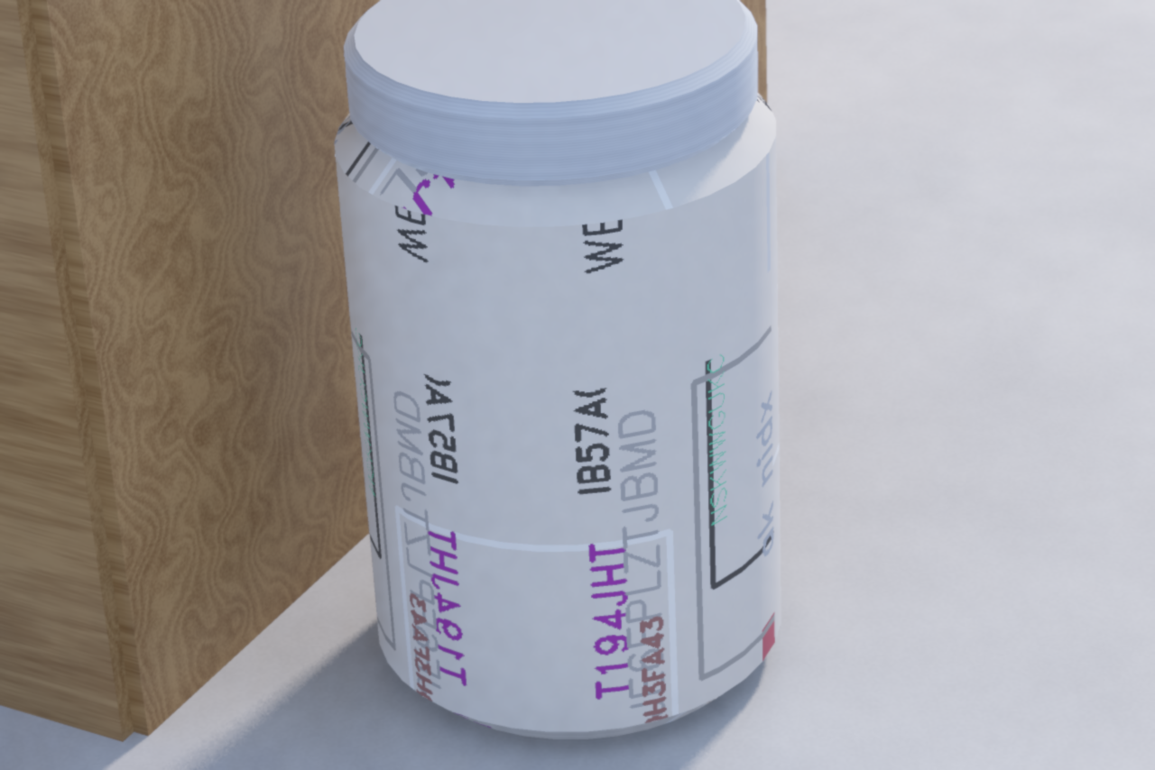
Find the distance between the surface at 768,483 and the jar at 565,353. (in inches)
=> About 2.3 inches.
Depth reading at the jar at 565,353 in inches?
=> Approximately 19.3 inches.
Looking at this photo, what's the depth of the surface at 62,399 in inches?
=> Its depth is about 20.0 inches.
